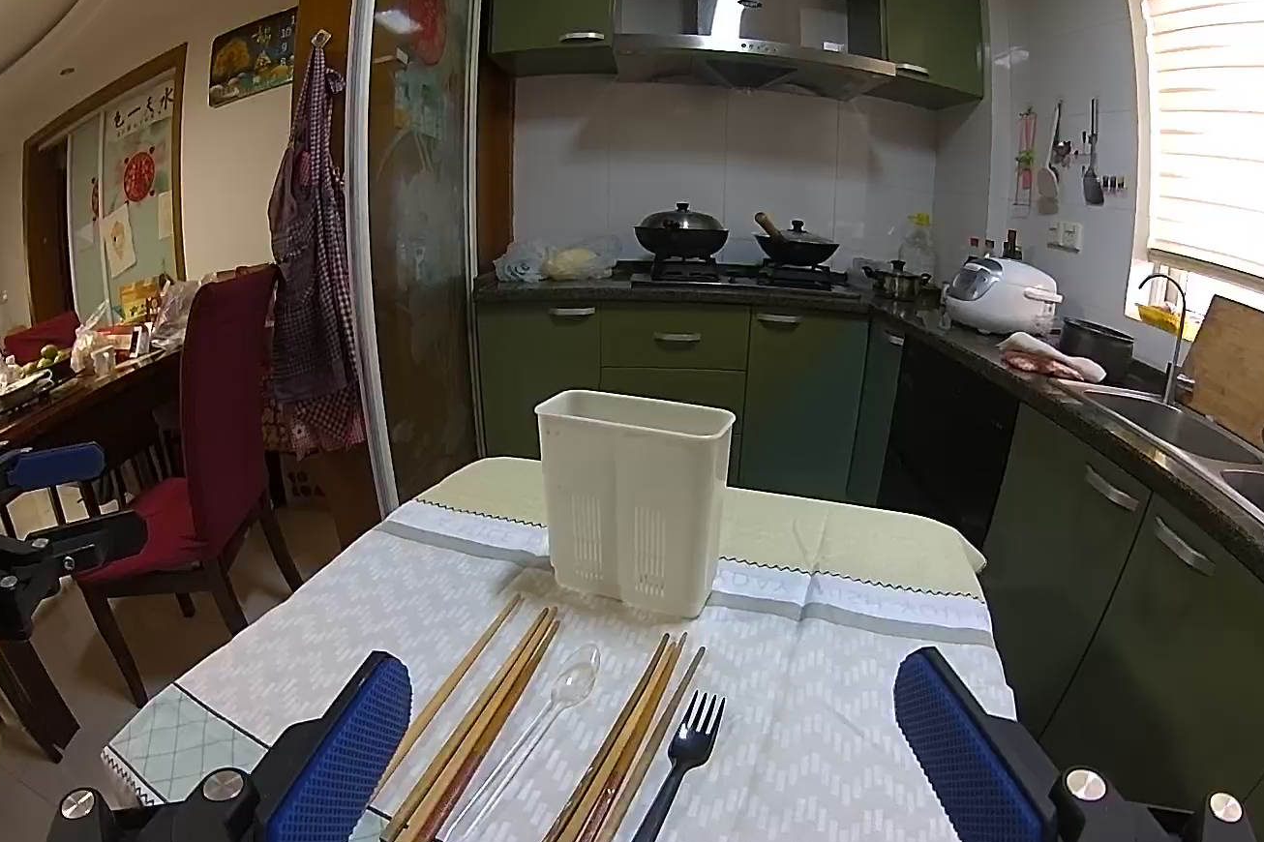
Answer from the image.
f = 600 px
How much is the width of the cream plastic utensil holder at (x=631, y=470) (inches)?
5.5

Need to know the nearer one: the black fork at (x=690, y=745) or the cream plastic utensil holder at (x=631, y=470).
black fork

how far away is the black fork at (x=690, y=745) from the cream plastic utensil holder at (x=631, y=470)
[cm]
19.4

